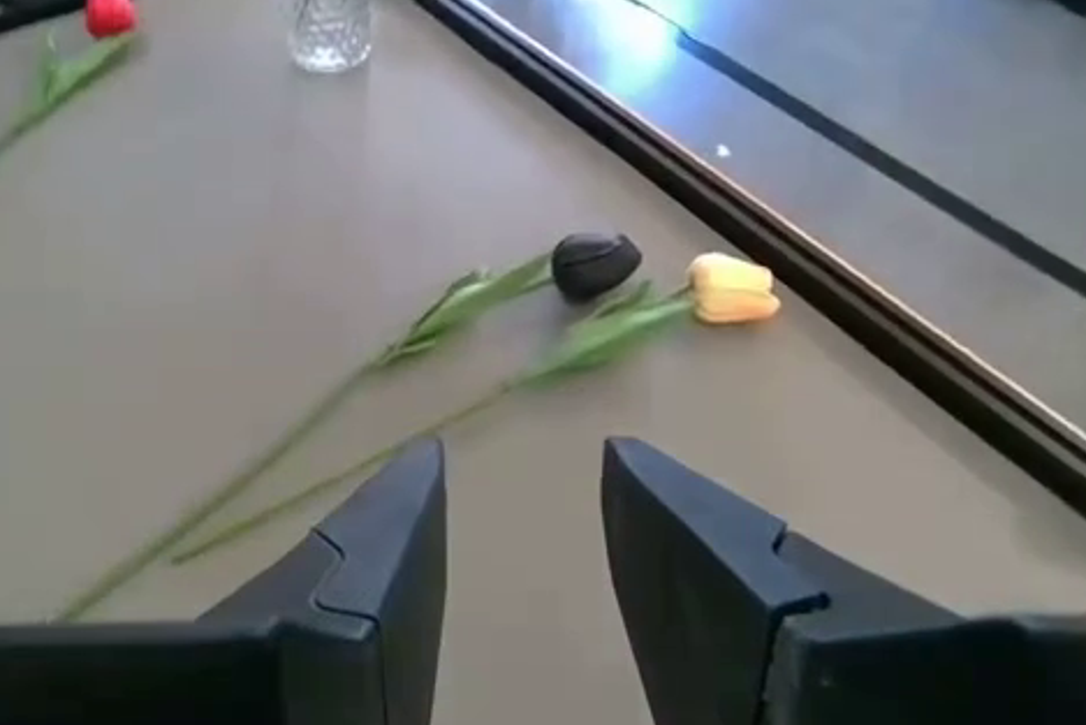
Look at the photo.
**To slip past the cream-yellow tulip at pixel (x=730, y=288) without contact, should the gripper travel along the right or left part of the frame? Answer in JSON.**
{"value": "left"}

**Would lifting the cream-yellow tulip at pixel (x=730, y=288) straight up in the picture leave it on the left side of the image? Answer in JSON.**
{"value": "no"}

